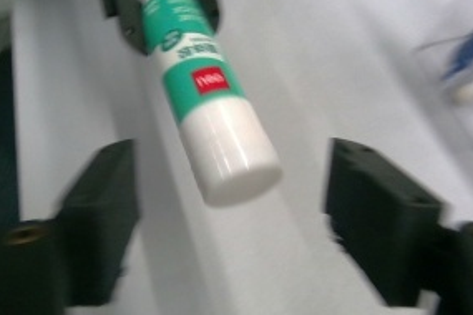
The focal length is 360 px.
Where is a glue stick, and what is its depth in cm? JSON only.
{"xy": [231, 153], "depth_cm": 10.7}
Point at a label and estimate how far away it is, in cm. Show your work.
Position in the image: (199, 80)
Edge pixels: (161, 61), (214, 40)
Span in pixels = sqrt((214 - 161)**2 + (61 - 40)**2) = 57 px
True span ~ 2.0 cm
Distance = focal length * true span / span in pixels = 360 * 2.0 / 57 = 12.6 cm
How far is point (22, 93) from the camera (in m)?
0.245
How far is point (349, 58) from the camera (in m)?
0.254
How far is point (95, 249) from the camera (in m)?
0.071
